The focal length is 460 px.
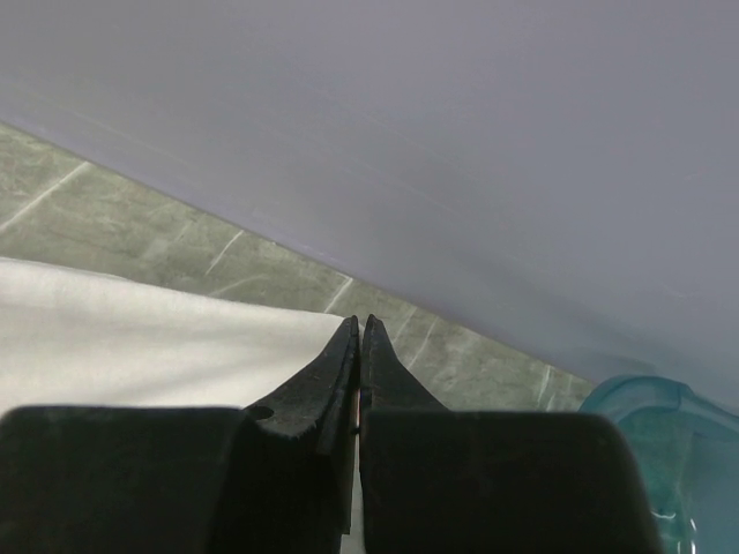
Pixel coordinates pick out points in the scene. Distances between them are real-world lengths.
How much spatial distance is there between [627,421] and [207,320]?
21.3 cm

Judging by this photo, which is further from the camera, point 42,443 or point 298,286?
point 298,286

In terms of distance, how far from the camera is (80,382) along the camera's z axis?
0.17 meters

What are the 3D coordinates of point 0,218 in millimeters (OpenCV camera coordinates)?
(-173, -26, 205)

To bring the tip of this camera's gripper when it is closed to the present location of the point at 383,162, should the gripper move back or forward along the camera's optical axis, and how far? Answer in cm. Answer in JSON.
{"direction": "forward", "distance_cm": 2.4}

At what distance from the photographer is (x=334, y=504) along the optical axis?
64 millimetres

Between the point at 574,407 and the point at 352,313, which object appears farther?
the point at 574,407

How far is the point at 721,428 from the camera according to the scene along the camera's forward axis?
274mm

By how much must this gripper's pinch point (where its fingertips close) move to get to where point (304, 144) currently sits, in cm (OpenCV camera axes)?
(-2.4, -6.9, 2.7)

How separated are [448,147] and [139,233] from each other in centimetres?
16.4

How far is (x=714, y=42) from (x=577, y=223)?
7.9 centimetres

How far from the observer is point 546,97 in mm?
126

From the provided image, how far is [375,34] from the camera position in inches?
4.79

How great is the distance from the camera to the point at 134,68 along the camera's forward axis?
162mm

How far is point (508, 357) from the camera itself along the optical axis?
31.1 centimetres

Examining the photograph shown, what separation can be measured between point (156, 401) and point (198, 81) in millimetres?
125

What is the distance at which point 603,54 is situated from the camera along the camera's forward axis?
0.11m

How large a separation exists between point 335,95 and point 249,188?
0.291 ft

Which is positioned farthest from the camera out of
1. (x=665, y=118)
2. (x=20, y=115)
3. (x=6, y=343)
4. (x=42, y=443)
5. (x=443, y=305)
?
(x=443, y=305)

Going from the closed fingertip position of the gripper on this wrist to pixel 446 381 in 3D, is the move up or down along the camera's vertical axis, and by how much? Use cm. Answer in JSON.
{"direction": "down", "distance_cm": 4.9}

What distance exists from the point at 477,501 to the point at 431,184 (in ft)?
0.52

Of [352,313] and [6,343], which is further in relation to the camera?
[352,313]

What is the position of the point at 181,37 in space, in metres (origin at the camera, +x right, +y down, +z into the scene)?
(-0.062, -0.075, 0.142)

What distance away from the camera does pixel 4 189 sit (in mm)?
208

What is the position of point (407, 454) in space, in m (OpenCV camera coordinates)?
(0.002, 0.013, 0.032)

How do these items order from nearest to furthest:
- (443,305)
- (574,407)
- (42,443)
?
(42,443), (443,305), (574,407)

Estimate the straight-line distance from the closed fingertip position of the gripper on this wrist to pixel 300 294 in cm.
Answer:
11.5
